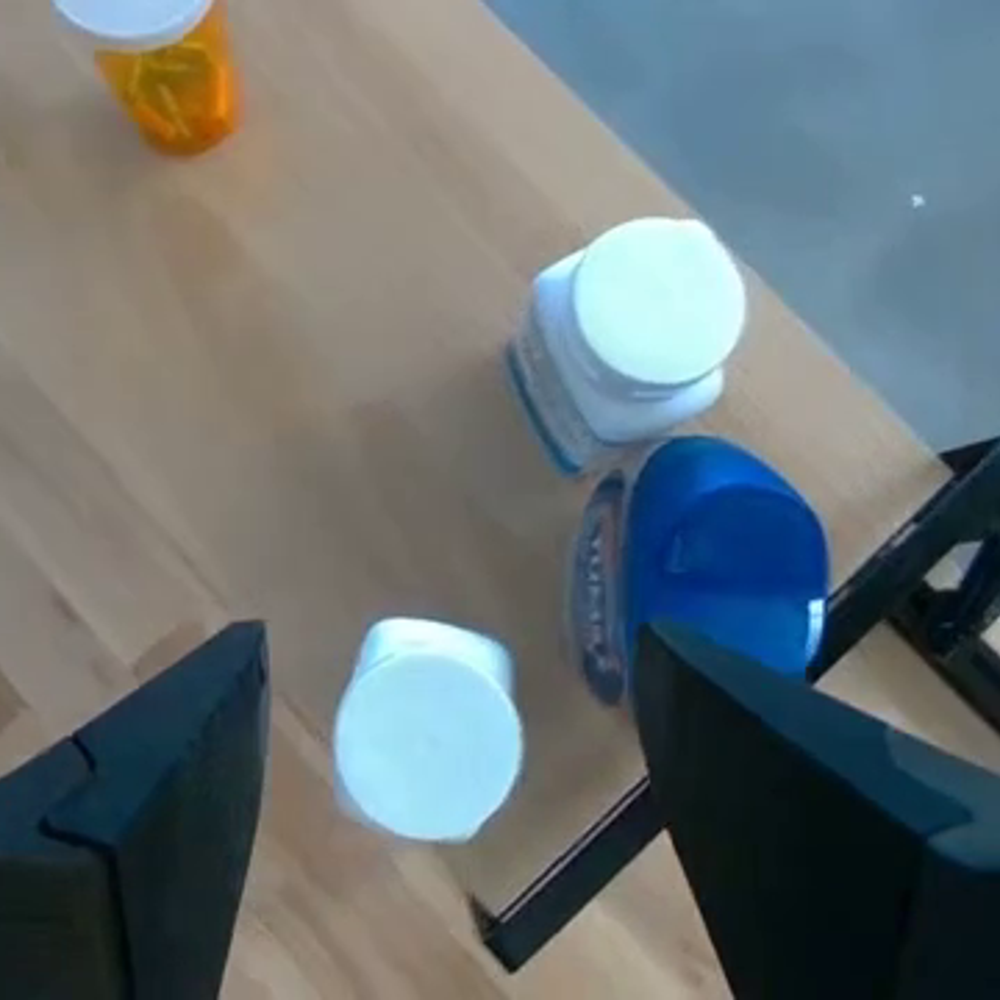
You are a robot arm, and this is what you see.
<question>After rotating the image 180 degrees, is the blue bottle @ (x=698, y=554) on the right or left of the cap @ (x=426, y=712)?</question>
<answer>left</answer>
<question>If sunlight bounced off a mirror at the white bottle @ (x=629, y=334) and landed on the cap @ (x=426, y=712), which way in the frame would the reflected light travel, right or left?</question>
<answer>left</answer>
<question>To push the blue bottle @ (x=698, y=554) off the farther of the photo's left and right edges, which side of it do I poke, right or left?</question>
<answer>right</answer>
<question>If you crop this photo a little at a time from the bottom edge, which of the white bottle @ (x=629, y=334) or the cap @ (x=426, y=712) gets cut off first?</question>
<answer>the cap</answer>
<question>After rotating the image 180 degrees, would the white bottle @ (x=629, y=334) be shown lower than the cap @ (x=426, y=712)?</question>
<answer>yes</answer>
